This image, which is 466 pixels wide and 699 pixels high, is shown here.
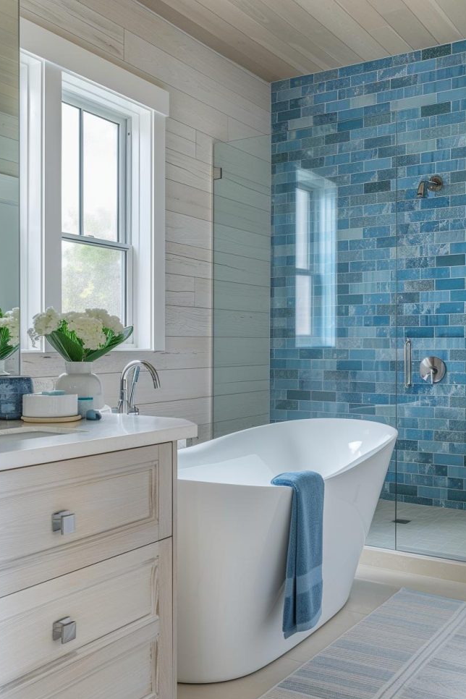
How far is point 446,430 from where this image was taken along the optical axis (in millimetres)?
3364

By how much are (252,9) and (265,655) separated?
2.93 metres

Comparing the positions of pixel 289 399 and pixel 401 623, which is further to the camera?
pixel 289 399

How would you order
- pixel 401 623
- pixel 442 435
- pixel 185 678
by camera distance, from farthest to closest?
pixel 442 435 → pixel 401 623 → pixel 185 678

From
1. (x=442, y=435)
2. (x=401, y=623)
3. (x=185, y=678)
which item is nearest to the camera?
(x=185, y=678)

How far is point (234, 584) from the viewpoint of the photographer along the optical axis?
225 centimetres

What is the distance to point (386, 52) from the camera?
400 centimetres

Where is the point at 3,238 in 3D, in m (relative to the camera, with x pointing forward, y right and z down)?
(2.18, -0.72, -0.35)

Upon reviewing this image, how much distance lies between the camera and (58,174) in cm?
286

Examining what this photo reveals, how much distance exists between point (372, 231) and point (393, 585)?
172 centimetres

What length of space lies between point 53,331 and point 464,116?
93.7 inches

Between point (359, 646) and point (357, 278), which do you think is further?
point (357, 278)

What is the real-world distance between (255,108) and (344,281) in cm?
147

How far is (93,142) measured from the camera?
323 cm

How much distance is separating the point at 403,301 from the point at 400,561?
1.28 meters

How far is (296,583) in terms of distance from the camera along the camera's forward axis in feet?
7.62

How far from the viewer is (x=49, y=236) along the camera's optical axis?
283 cm

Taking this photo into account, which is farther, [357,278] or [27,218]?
[357,278]

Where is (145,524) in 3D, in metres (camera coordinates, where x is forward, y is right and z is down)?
(1.68, -0.21, 0.42)

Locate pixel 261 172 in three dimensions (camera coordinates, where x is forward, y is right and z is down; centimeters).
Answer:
(384, 16, -98)

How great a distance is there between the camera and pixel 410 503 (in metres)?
3.44

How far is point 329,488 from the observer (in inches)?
101

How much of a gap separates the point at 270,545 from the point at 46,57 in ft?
6.79
